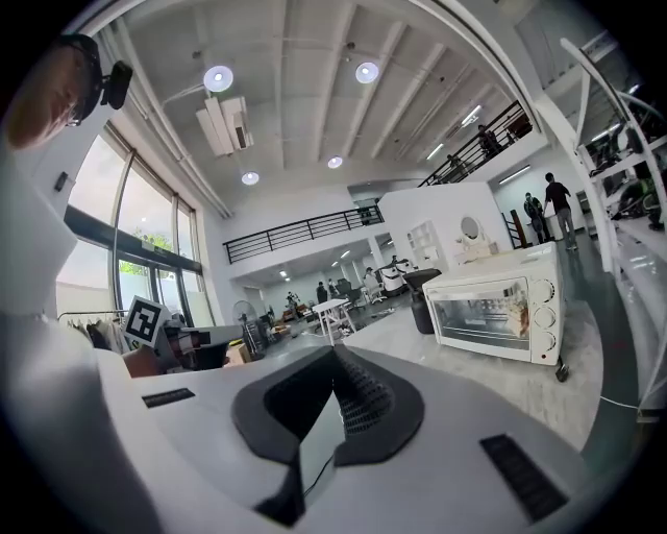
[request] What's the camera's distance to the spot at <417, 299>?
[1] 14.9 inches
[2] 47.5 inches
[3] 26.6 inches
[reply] [3] 26.6 inches
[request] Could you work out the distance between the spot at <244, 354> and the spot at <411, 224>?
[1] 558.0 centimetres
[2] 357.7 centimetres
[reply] [1] 558.0 centimetres
